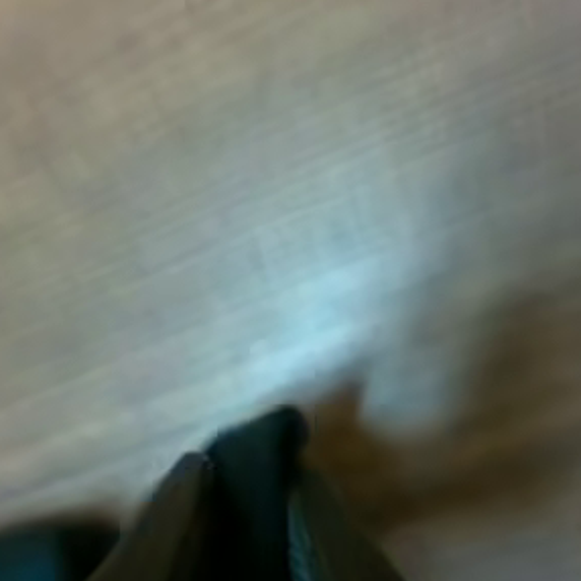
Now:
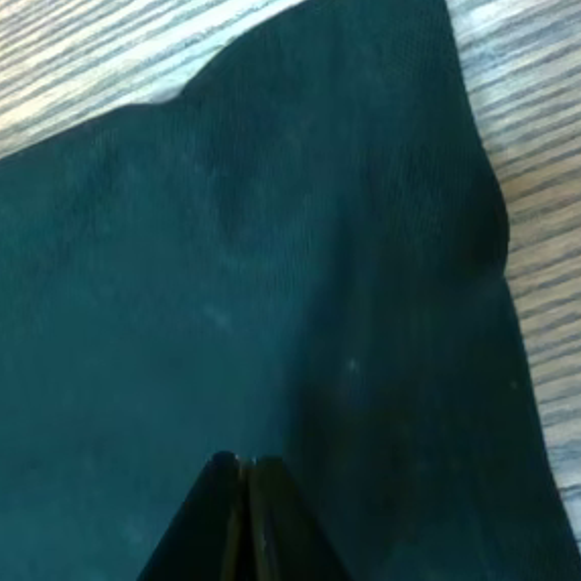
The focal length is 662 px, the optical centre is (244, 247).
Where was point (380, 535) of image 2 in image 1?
out of view
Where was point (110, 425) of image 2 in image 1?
out of view
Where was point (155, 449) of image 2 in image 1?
out of view
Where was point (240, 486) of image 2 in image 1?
on the gripper
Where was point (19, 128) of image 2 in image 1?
out of view
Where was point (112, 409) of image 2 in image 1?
out of view
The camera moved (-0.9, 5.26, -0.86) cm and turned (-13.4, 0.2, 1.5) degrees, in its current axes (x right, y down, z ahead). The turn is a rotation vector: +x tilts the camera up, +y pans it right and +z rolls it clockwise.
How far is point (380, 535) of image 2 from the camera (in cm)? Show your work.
Same point in image 1: out of view, so can't triangulate
Depth by eye ≈ 14.7 cm
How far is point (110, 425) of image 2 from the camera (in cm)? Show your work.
Same point in image 1: out of view, so can't triangulate
Depth by eye ≈ 16.3 cm
